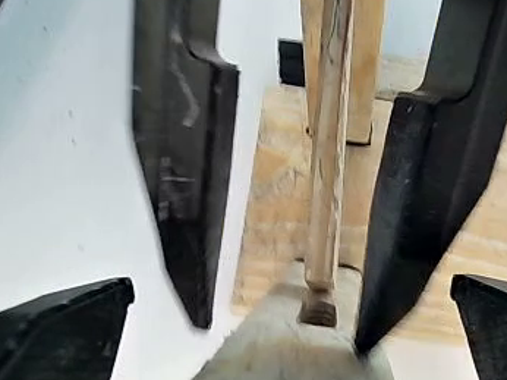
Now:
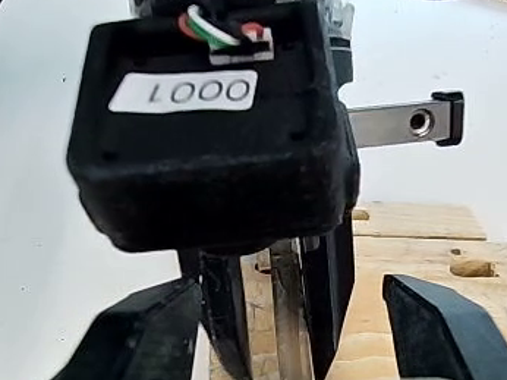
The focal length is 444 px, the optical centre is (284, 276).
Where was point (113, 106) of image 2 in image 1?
out of view
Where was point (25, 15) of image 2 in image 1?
out of view
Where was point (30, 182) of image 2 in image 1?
out of view
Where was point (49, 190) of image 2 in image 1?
out of view
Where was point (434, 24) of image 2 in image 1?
out of view
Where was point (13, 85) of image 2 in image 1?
out of view
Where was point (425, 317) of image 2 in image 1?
on the gripper
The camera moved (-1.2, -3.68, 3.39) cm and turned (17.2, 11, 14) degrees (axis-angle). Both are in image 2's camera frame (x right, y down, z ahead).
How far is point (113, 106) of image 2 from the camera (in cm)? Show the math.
Same point in image 1: out of view, so can't triangulate
Depth by eye ≈ 8.2 cm
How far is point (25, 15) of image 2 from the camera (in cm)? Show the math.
Same point in image 1: out of view, so can't triangulate
Depth by eye ≈ 41.1 cm
